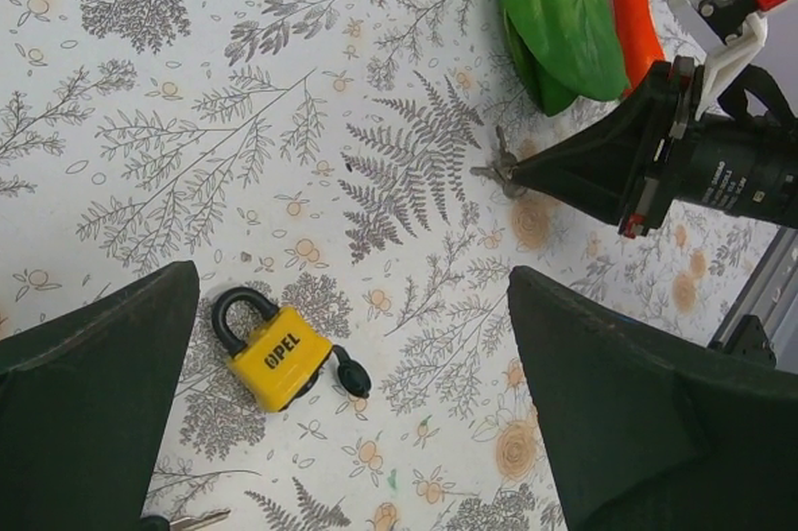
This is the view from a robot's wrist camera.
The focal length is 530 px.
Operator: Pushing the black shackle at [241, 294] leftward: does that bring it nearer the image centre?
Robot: no
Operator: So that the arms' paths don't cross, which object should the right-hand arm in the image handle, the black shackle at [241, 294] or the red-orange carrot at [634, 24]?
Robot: the red-orange carrot
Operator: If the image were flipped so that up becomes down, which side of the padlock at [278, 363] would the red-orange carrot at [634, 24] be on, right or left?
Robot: right
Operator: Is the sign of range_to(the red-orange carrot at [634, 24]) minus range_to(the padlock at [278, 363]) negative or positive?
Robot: positive
